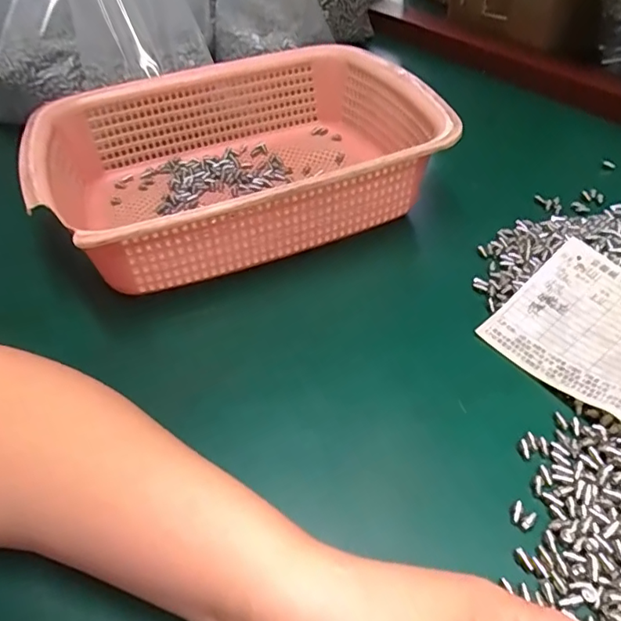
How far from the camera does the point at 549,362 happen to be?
1.029 ft

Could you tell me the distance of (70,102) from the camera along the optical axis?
1.498 feet

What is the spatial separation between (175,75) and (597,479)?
0.44 m

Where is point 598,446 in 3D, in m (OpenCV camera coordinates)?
(0.146, 0.069, 0.275)

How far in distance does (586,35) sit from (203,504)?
23.88 inches

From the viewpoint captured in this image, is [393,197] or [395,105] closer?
[393,197]

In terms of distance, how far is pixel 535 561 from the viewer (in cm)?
23.8

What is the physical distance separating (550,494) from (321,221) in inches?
8.59

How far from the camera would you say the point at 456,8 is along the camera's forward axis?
67.1cm

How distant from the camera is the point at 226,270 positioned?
0.38 meters

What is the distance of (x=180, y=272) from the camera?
1.196 feet

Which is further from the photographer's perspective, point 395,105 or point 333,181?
point 395,105

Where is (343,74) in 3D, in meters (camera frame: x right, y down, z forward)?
(0.029, -0.211, 0.485)

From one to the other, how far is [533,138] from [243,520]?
1.827 feet

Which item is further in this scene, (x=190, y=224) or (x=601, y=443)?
(x=190, y=224)

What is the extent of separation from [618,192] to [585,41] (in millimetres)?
225

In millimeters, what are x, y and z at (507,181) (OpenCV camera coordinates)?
(231, -151, 635)

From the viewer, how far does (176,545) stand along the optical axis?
19.8 centimetres

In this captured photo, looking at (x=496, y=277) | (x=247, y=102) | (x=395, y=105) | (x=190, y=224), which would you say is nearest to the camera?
(x=190, y=224)

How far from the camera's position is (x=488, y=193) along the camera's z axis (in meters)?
0.65

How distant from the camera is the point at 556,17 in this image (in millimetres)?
557

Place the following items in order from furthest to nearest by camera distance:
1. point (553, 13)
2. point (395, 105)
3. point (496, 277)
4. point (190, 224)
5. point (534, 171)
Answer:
1. point (534, 171)
2. point (553, 13)
3. point (395, 105)
4. point (496, 277)
5. point (190, 224)

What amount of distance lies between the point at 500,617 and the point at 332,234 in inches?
10.49
